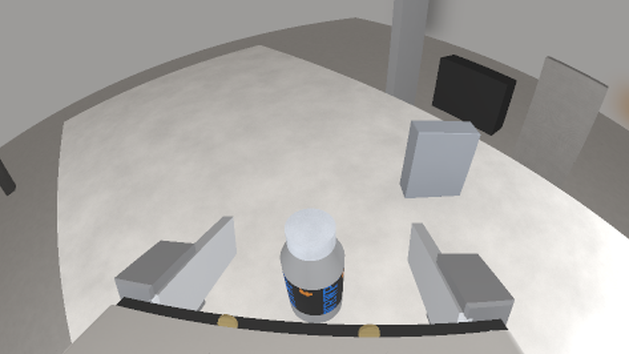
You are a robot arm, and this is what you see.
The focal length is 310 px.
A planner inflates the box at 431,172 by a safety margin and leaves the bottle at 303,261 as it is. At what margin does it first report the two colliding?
12.8 cm

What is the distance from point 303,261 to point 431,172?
18.3 cm

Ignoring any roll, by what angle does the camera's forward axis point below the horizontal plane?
40 degrees

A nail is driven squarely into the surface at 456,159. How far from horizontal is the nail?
0 degrees

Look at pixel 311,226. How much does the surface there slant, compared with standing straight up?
90 degrees

